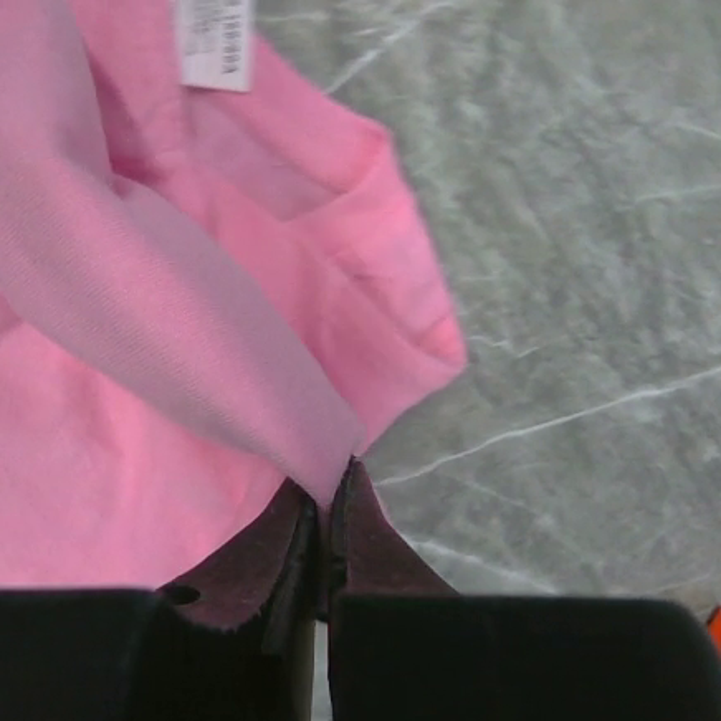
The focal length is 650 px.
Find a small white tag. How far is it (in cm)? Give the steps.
Location: (214, 28)
Edges: (177, 45), (252, 45)
Size in the image = 252 − 177 = 75 px
True size ≈ 2.3 cm
Depth = focal length × true size ÷ size in the image = 650 × 2.3 ÷ 75 = 19.9 cm
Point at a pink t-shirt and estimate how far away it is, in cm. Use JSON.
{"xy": [121, 298], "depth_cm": 14.7}
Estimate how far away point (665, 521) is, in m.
0.283
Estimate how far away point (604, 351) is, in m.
0.257
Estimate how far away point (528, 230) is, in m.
0.239
